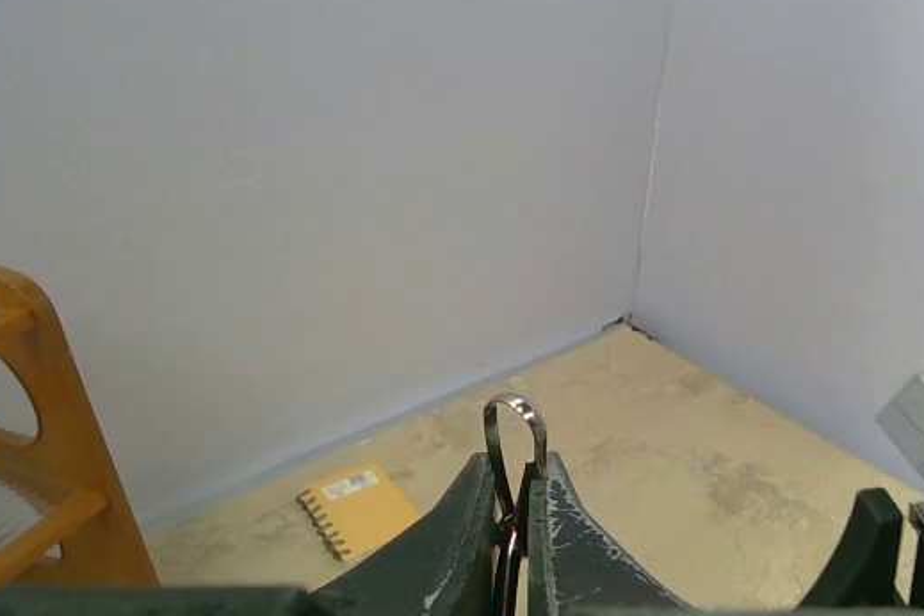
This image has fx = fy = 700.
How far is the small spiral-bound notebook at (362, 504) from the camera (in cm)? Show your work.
Real size ≈ 8.2 cm
Endpoints: (320, 532), (395, 484)
Apparent size = √((395 - 320)² + (532 - 484)²) = 89 px
Distance = focal length × real size / apparent size = 700 × 8.2 / 89 = 64.5 cm
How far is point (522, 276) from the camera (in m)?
0.846
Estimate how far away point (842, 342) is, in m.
0.774
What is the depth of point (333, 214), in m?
0.647
